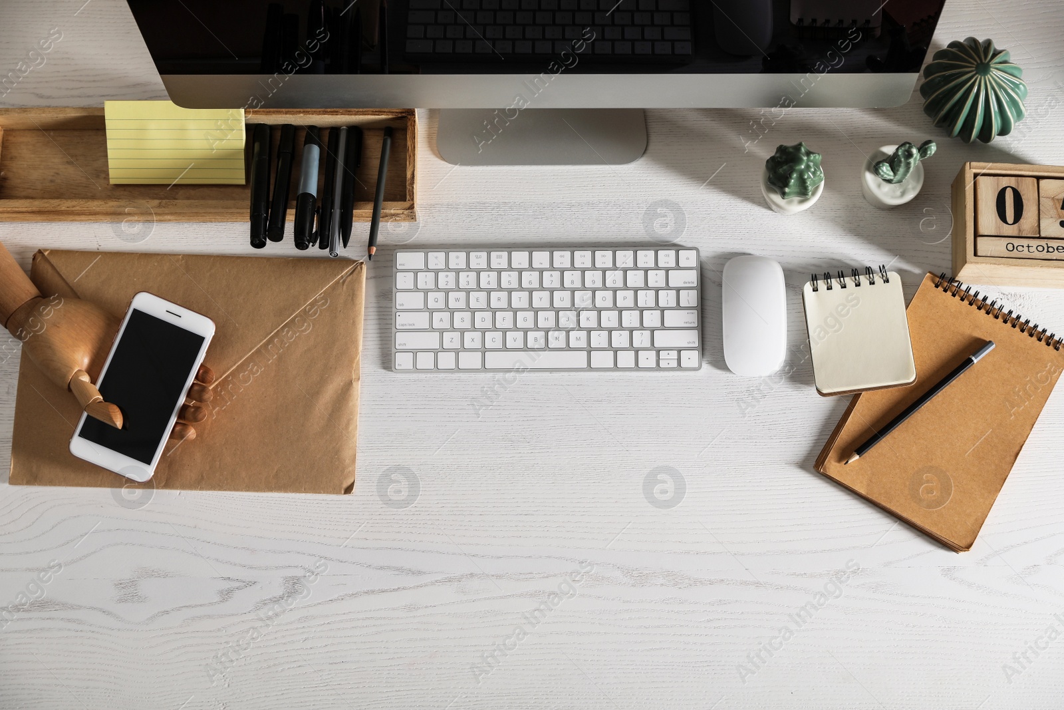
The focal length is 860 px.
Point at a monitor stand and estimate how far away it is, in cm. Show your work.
Pixel: (540, 135)
Opposite edges: (436, 138), (645, 135)
Apparent size = sqrt((645 - 436)^2 + (138 - 135)^2) = 209 px
True size: about 19.6 cm
Depth = focal length * true size / apparent size = 860 * 19.6 / 209 = 80.7 cm
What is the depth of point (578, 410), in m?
0.773
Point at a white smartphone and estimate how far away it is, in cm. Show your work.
Pixel: (145, 385)
Opposite edges: (109, 468), (177, 305)
Apparent size = sqrt((177 - 109)^2 + (468 - 305)^2) = 177 px
True size: about 15.5 cm
Depth = focal length * true size / apparent size = 860 * 15.5 / 177 = 75.3 cm
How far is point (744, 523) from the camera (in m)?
0.756
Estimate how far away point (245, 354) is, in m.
0.768
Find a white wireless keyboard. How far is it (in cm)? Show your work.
Pixel: (546, 310)
Opposite edges: (395, 310), (699, 310)
Apparent size = 699 - 395 = 304 px
True size: about 27.4 cm
Depth = focal length * true size / apparent size = 860 * 27.4 / 304 = 77.5 cm
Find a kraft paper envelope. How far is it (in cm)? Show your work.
Pixel: (247, 358)
Opposite edges: (20, 381), (359, 365)
Apparent size = sqrt((359 - 20)^2 + (381 - 365)^2) = 339 px
True size: about 30.4 cm
Depth = focal length * true size / apparent size = 860 * 30.4 / 339 = 77.1 cm
